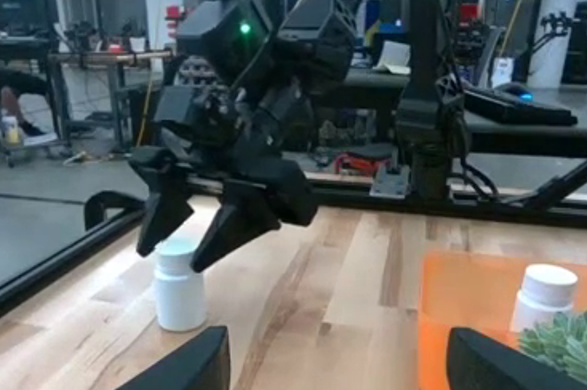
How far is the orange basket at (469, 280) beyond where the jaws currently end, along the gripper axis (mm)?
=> 333 mm
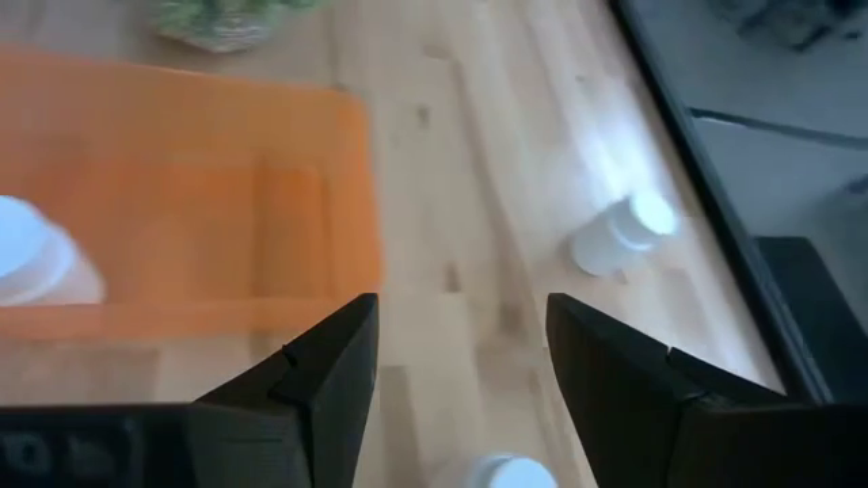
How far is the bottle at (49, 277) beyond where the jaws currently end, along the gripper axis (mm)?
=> 64 mm
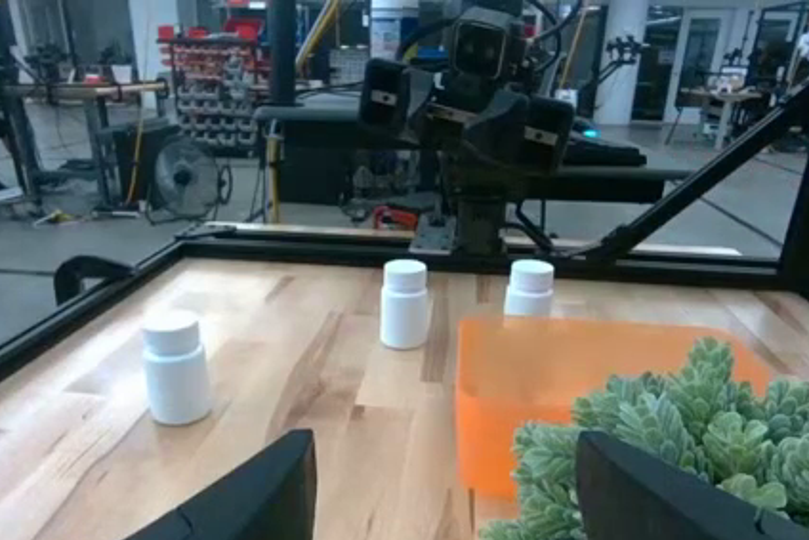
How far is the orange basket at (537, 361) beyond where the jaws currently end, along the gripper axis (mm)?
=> 304 mm
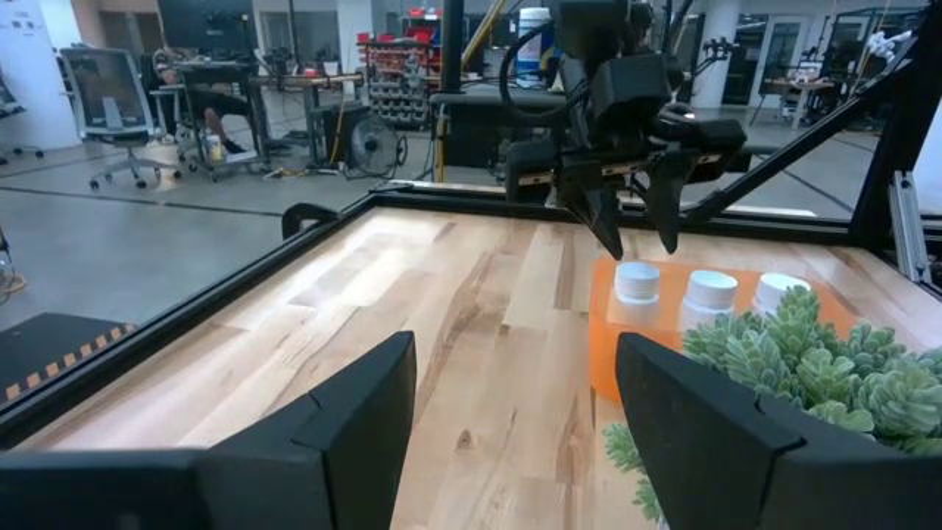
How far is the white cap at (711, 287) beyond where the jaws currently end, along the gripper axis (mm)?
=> 238 mm
